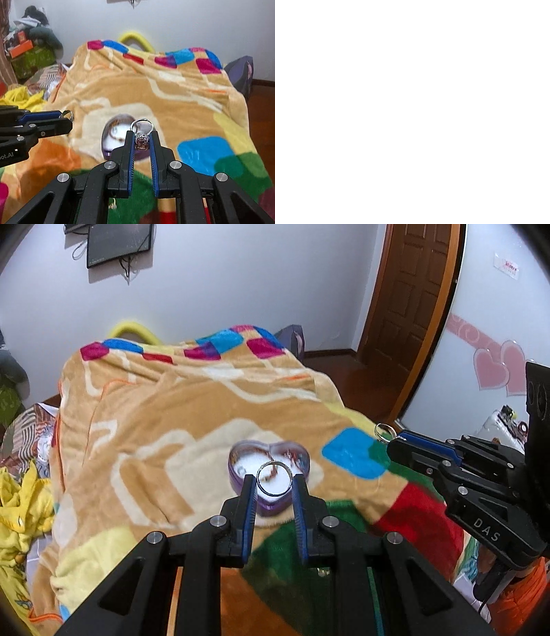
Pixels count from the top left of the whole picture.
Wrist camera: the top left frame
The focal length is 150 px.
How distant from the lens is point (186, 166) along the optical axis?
0.08 m

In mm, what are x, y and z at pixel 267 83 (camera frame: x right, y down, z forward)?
(1595, -305, 1297)

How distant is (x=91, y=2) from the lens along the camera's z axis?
1170mm

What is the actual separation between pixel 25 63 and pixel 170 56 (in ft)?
5.03

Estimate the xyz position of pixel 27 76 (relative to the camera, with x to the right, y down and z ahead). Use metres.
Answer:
(-1.299, -0.384, 1.384)

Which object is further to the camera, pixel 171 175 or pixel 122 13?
pixel 122 13

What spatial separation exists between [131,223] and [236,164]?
198mm

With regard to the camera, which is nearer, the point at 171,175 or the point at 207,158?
the point at 171,175

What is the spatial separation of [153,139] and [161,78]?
1.686ft

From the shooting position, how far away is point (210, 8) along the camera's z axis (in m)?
1.00

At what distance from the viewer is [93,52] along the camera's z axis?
67.4 cm

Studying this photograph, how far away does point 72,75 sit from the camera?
636 mm

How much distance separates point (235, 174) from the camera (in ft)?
0.65

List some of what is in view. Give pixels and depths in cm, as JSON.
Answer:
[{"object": "pinkish stone", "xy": [142, 140], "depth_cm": 12.0}]

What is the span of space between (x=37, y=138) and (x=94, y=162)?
14.9 centimetres

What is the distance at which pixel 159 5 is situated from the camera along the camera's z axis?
110.1cm

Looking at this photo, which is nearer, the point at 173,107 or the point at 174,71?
the point at 173,107

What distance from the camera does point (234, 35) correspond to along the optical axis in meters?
1.09
